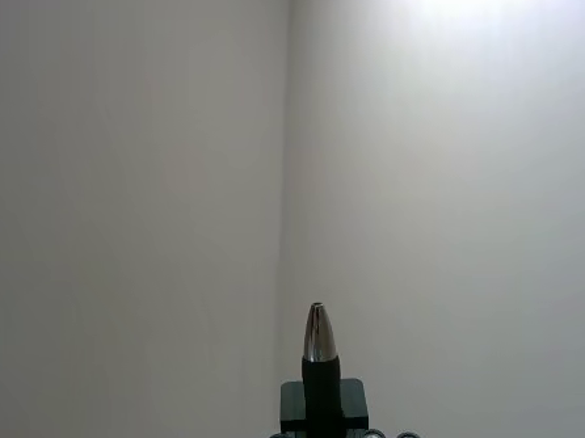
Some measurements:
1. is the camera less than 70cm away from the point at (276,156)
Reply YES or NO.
NO
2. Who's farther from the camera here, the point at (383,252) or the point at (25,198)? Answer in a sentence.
I'd go with the point at (25,198).
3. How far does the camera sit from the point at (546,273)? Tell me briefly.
Around 40.0cm.
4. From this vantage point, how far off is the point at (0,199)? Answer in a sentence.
It's about 70.3cm away.
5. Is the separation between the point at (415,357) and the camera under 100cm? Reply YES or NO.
YES
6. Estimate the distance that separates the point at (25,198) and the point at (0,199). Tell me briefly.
Just about 3.0cm.
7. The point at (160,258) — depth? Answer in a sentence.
It's about 79.9cm away.
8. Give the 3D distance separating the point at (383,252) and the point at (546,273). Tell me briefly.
Best guess: 23.3cm.
